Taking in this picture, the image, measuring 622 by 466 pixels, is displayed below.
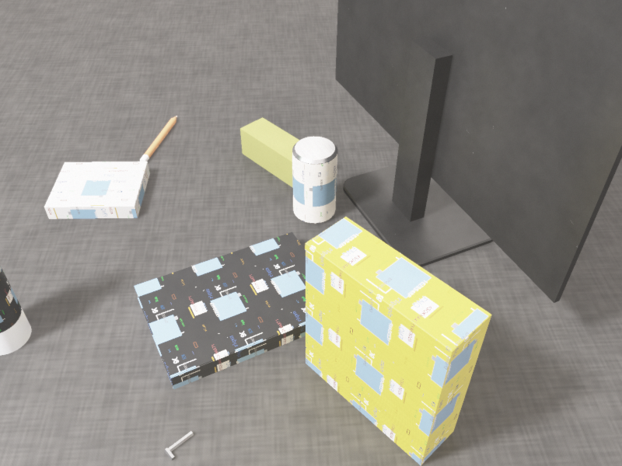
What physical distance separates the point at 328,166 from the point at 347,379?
1.042 ft

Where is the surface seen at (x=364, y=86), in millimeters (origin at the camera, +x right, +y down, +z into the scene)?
(87, -241, 999)

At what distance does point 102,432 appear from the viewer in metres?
0.686

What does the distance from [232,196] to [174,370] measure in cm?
35.4

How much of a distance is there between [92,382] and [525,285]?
58.6cm

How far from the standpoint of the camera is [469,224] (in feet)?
3.044

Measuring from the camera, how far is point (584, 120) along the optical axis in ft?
1.945

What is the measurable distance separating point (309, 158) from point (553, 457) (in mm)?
483

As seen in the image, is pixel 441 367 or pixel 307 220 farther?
pixel 307 220

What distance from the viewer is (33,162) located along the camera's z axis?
1053 millimetres

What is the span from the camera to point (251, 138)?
1027mm

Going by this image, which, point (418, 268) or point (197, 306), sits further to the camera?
point (197, 306)

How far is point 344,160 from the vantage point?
3.482 feet

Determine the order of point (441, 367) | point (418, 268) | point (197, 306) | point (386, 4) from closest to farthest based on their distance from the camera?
point (441, 367) < point (418, 268) < point (197, 306) < point (386, 4)

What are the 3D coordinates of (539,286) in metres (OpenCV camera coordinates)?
(0.274, 0.064, 0.729)

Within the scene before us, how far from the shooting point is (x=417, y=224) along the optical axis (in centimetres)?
92.7

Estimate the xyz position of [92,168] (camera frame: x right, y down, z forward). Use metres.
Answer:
(-0.358, -0.105, 0.998)

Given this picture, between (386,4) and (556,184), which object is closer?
(556,184)

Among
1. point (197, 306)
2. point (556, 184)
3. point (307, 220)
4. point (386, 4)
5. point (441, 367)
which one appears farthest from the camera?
point (307, 220)

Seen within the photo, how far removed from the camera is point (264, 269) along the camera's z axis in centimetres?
83.7

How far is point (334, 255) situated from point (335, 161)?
30.7cm

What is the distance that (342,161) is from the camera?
1060 millimetres

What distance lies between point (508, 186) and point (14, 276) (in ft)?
2.226
